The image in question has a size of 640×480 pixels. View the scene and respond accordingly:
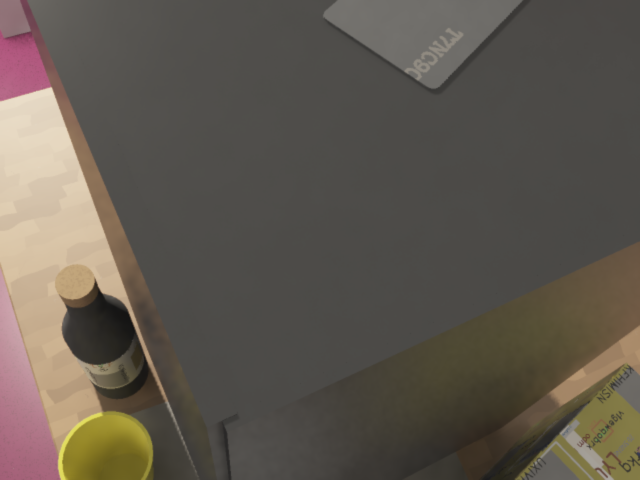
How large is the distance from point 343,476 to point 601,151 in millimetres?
271

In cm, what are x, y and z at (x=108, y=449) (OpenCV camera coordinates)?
(-20.5, 20.3, 69.9)

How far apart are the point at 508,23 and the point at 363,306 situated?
0.451 feet

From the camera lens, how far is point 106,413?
24.95 inches

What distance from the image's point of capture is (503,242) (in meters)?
0.238

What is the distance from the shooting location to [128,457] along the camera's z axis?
0.721 meters

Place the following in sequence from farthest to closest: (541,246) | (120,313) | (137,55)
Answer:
1. (120,313)
2. (137,55)
3. (541,246)

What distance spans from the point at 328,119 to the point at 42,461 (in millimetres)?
1521

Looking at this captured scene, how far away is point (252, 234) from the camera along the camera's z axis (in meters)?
0.231

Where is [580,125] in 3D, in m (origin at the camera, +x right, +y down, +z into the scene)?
(0.096, -0.042, 0.264)

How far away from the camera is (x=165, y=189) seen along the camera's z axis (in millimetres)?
236

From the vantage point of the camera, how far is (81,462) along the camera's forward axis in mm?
659

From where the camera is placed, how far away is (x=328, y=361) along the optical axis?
0.214 meters

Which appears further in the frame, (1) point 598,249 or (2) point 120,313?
(2) point 120,313

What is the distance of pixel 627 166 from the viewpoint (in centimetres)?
25.8

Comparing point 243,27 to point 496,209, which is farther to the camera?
point 243,27

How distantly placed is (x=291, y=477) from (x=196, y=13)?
212mm

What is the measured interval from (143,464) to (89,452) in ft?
0.220

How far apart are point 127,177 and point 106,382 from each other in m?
0.509

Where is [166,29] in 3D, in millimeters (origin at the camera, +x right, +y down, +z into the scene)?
(-57, -78, 267)

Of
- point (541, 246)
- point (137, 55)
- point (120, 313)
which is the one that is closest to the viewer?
point (541, 246)

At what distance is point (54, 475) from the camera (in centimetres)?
154.2
